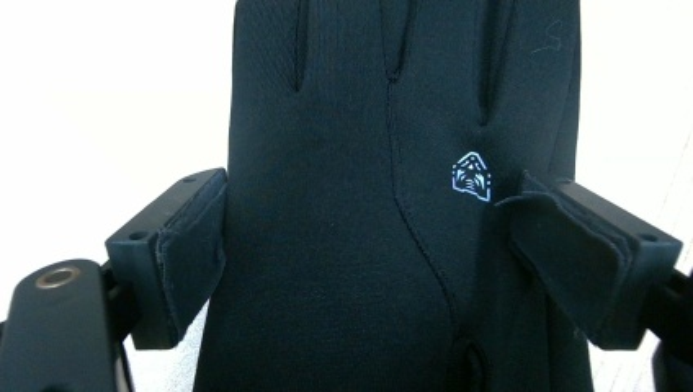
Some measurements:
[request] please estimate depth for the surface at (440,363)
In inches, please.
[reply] 3.7 inches
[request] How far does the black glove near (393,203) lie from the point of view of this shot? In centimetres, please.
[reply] 9.9 centimetres
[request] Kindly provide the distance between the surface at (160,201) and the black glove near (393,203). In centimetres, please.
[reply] 5.8 centimetres
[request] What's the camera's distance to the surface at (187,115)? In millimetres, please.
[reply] 118 millimetres
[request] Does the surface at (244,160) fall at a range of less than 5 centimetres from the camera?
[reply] no
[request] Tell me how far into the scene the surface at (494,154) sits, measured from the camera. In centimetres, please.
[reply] 10.2 centimetres
